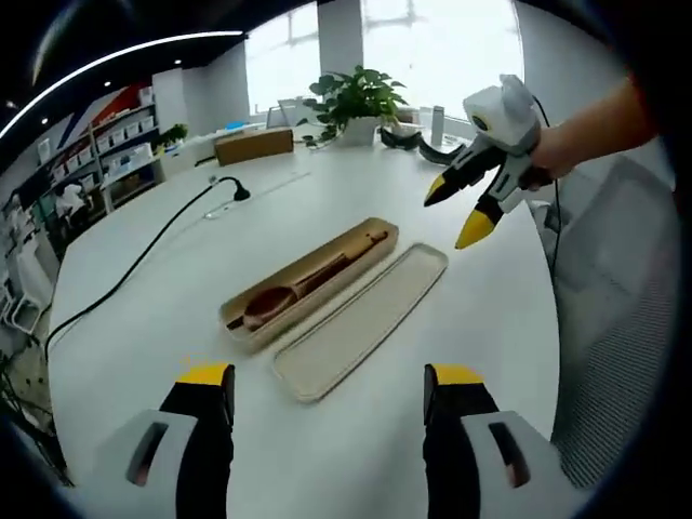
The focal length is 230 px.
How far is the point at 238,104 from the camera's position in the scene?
3507 millimetres

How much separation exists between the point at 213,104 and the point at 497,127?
19.904ft

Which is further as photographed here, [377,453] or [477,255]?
[477,255]

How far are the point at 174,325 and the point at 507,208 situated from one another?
37.8 centimetres

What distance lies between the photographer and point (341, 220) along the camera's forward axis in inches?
13.99

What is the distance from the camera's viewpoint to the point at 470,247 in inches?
11.76

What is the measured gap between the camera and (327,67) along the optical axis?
7.211 ft

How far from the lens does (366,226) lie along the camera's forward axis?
0.301 m

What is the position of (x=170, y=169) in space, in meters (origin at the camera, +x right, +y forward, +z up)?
(-1.995, 2.008, 1.104)

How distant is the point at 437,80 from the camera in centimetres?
165.2

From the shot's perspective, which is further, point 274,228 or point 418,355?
point 274,228

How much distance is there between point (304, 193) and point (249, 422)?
1.342 ft

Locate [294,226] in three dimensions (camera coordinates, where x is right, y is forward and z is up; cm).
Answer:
(-6.7, 34.4, 5.5)

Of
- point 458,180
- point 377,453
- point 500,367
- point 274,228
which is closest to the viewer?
point 377,453

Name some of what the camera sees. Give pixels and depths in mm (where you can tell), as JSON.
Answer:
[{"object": "white table", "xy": [140, 314]}, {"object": "cutlery case", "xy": [310, 285], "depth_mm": 228}]

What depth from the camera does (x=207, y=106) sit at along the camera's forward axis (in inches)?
151.55

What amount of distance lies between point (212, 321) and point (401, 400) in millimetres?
192

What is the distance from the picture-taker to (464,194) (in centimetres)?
46.7
